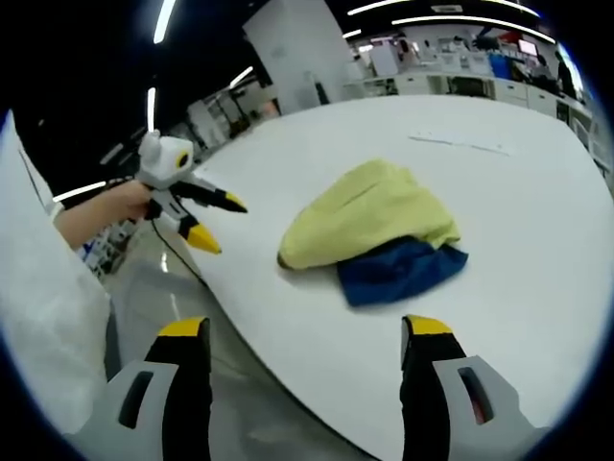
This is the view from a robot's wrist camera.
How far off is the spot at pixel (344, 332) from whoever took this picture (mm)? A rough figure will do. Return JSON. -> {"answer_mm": 205}
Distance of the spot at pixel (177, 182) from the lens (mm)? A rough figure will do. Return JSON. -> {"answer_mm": 273}
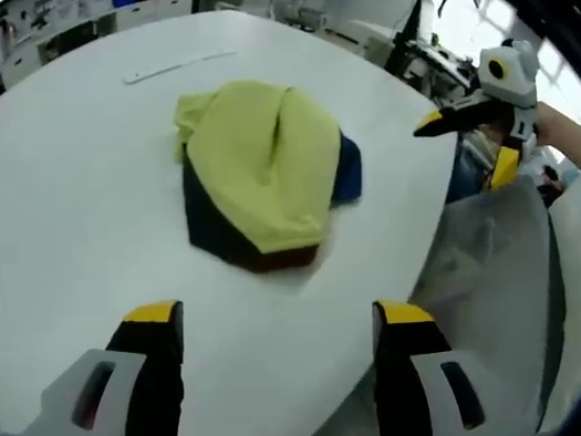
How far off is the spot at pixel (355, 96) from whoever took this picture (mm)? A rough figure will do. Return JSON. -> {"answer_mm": 457}
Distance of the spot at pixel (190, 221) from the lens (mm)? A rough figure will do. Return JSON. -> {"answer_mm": 209}
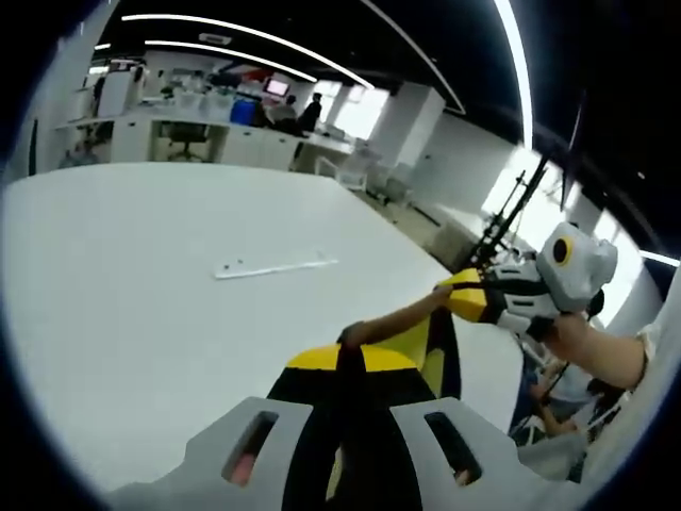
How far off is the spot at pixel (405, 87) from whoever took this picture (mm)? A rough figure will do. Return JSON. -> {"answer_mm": 3562}
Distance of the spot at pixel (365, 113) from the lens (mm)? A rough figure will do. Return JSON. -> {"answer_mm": 4972}
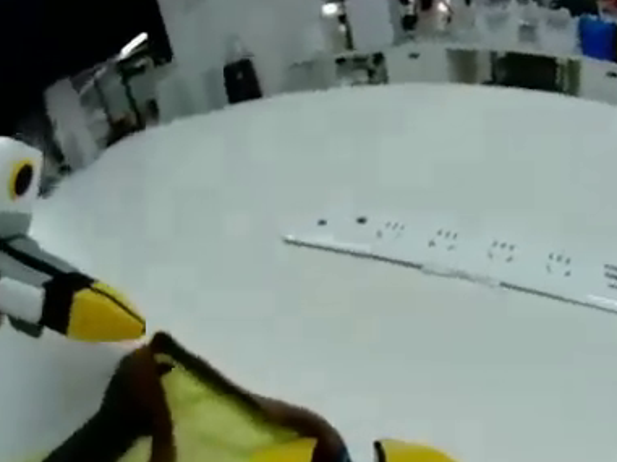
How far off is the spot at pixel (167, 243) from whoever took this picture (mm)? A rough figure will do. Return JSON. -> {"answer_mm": 365}
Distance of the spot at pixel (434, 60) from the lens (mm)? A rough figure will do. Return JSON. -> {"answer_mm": 1773}
